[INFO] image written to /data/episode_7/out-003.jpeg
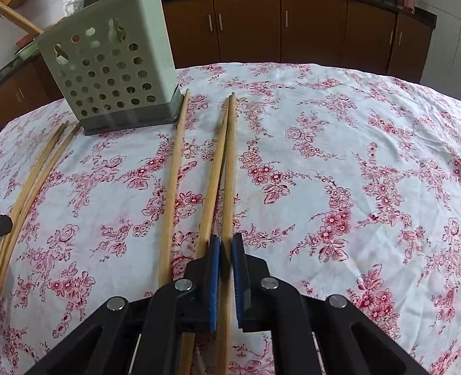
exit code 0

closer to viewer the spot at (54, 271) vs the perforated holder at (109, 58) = The spot at (54, 271)
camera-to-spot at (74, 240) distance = 5.3 inches
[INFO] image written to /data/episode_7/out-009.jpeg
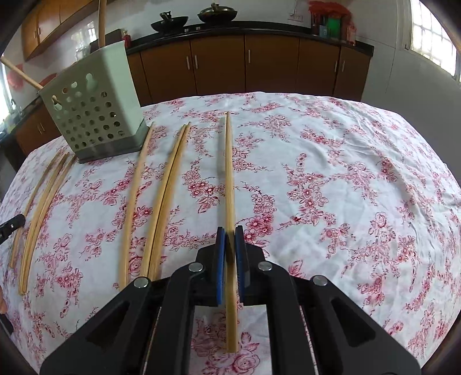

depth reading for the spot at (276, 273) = 2.8 inches
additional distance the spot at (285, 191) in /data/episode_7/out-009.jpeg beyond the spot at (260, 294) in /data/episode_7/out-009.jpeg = 3.5 inches
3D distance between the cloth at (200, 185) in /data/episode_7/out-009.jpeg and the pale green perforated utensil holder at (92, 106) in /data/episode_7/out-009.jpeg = 6.4 inches
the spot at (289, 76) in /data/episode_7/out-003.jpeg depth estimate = 10.2 inches
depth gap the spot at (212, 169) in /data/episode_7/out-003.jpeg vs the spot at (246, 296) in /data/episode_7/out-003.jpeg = 3.6 inches
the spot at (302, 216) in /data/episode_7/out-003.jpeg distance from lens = 5.3 inches
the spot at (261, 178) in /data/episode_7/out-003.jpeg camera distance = 6.2 inches
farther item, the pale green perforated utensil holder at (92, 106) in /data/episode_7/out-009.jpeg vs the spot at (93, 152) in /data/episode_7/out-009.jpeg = The spot at (93, 152) in /data/episode_7/out-009.jpeg
